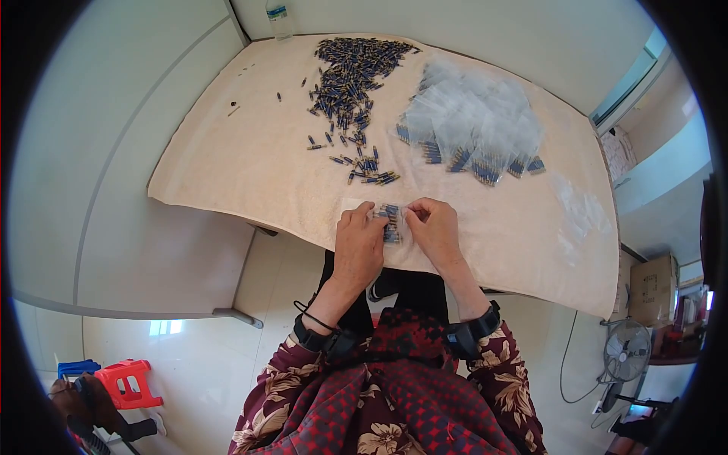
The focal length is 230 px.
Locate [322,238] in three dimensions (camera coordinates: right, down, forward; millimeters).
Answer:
(-70, 10, 388)

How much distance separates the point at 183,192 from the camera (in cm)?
42.8

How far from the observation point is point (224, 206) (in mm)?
413

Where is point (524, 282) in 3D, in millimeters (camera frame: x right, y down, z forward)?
(299, 94, 354)

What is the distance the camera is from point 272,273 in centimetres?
116.1

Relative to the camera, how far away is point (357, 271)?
0.330 meters

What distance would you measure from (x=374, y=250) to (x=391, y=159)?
0.185 meters

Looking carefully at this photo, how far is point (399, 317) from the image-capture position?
1.786 ft

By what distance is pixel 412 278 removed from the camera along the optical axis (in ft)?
2.056

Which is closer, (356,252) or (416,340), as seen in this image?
(356,252)

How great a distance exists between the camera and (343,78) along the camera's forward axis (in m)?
0.474

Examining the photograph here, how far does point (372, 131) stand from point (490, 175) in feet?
0.828

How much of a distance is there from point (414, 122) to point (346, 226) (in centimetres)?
26.0

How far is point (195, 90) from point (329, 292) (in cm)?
79.5

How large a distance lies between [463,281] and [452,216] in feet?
0.318

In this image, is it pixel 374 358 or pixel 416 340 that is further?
pixel 416 340

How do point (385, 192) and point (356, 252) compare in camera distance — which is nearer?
point (356, 252)

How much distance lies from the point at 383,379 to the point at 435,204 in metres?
0.272

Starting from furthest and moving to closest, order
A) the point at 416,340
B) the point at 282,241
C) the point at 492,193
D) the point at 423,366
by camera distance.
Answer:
the point at 282,241
the point at 416,340
the point at 492,193
the point at 423,366

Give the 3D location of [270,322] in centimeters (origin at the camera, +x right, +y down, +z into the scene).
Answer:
(-48.4, 46.8, 107.4)

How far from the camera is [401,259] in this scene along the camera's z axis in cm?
37.3

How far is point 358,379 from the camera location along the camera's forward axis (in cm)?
27.1

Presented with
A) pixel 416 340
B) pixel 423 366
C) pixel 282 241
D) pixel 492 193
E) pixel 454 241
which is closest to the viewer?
pixel 454 241
